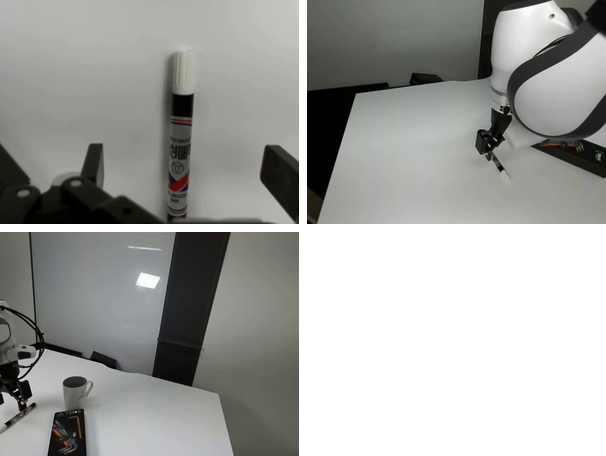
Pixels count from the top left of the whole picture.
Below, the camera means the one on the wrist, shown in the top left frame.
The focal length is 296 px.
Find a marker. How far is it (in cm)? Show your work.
Location: (180, 143)
Edge pixels: (170, 135), (190, 136)
Size in pixels = √((190 - 170)² + (136 - 135)²) = 20 px
True size ≈ 1.4 cm
Distance from the camera = focal length × true size / size in pixels = 296 × 1.4 / 20 = 20.7 cm
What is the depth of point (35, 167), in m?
0.242
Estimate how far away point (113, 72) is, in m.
0.211
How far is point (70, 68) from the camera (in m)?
0.213
